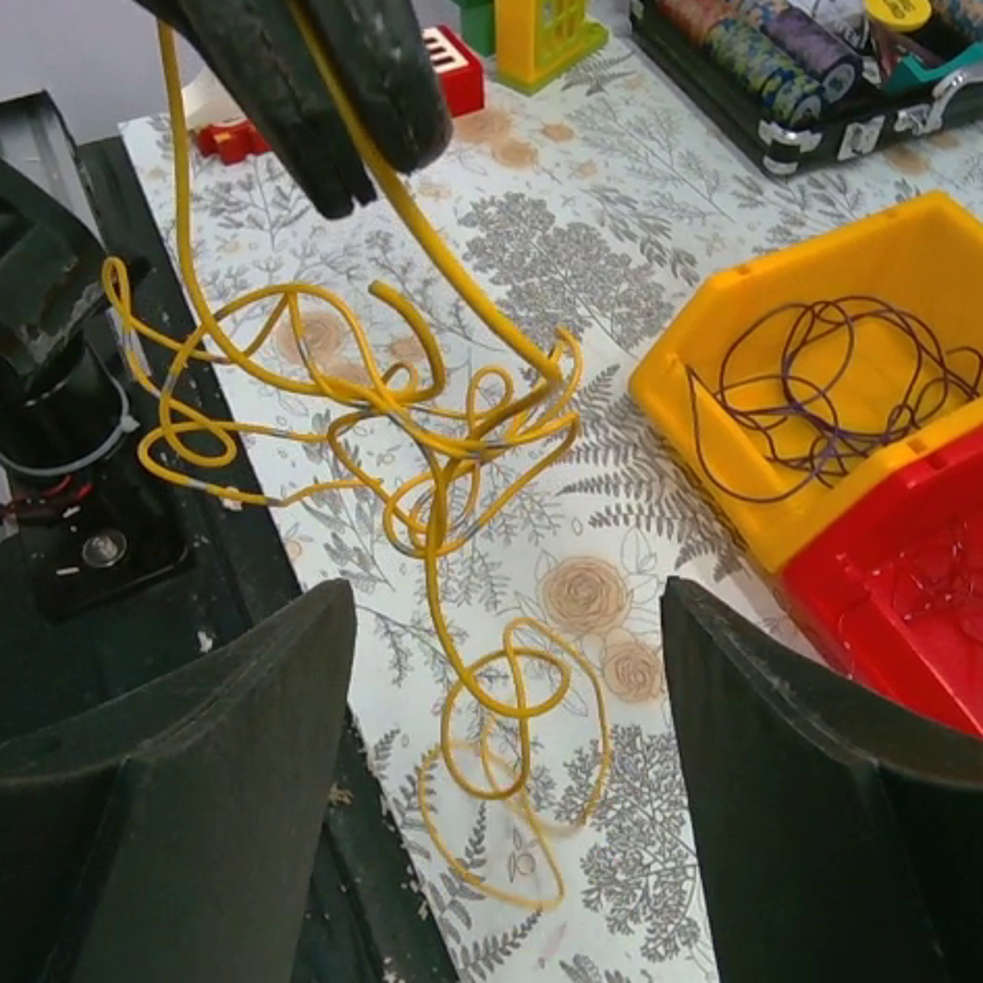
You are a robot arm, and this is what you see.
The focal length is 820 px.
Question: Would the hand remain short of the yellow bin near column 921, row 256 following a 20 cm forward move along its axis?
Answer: Yes

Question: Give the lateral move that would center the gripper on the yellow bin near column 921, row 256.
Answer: 20.7 cm right

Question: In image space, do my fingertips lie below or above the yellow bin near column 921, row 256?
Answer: Below

